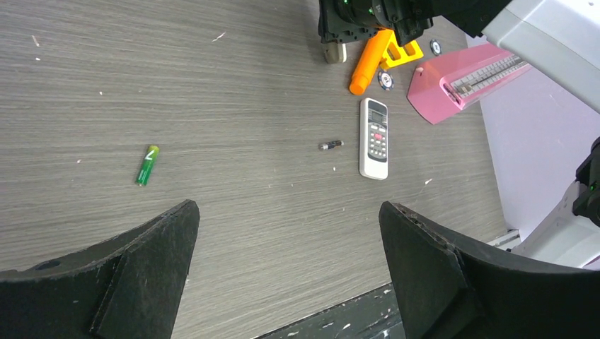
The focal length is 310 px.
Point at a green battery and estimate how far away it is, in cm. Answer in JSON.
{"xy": [153, 150], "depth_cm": 31.8}
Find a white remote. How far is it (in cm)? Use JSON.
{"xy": [373, 109], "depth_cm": 51.0}
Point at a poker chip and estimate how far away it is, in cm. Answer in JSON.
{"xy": [386, 80], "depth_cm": 56.5}
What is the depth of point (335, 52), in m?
0.465
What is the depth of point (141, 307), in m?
0.091
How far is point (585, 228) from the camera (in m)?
0.322
